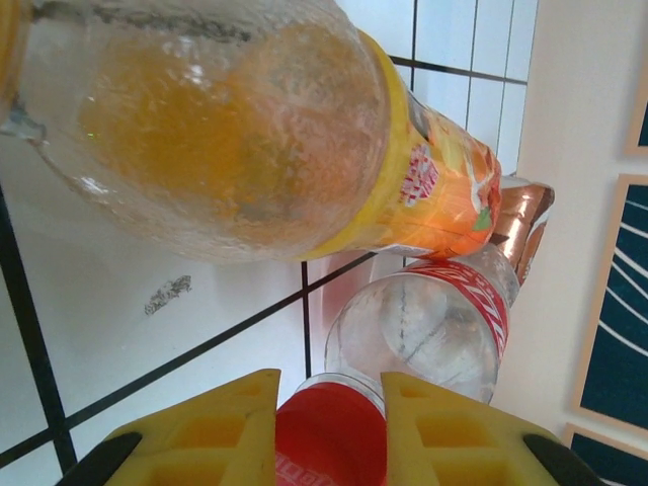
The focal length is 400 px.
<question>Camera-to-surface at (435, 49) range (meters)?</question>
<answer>0.24</answer>
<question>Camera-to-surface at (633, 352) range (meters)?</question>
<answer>0.49</answer>
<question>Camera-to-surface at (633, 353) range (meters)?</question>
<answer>0.49</answer>
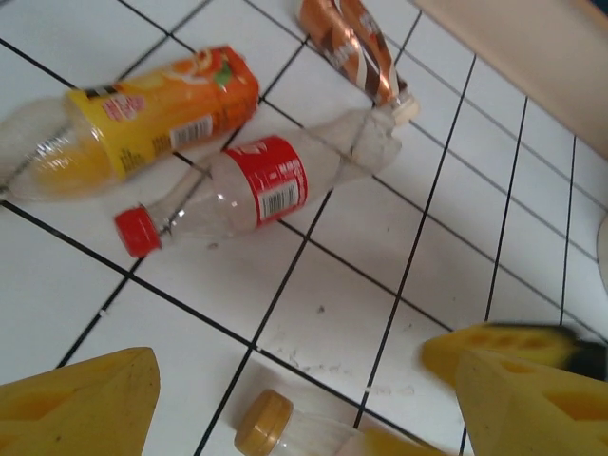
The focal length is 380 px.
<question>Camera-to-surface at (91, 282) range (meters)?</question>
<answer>0.25</answer>
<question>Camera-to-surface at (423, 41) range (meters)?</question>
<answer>0.49</answer>
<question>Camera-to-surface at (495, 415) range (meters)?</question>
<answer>0.08</answer>
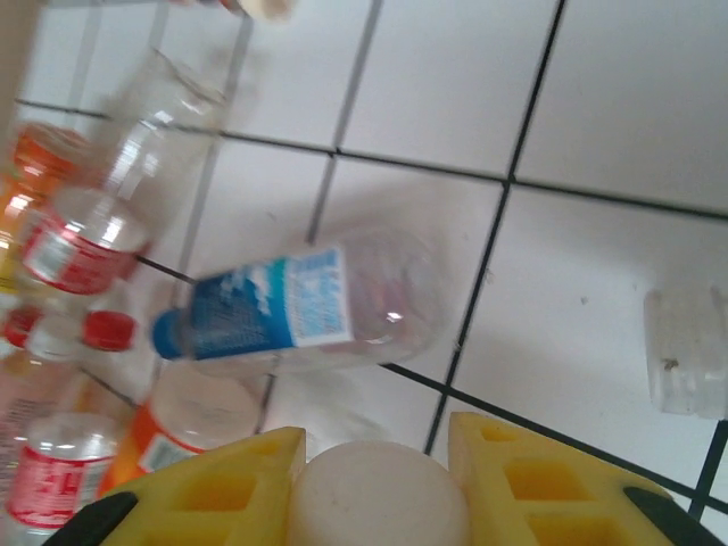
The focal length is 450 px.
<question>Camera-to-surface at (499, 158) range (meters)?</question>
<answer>0.21</answer>
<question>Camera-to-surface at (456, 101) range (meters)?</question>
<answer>0.22</answer>
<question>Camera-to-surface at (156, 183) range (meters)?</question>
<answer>0.32</answer>
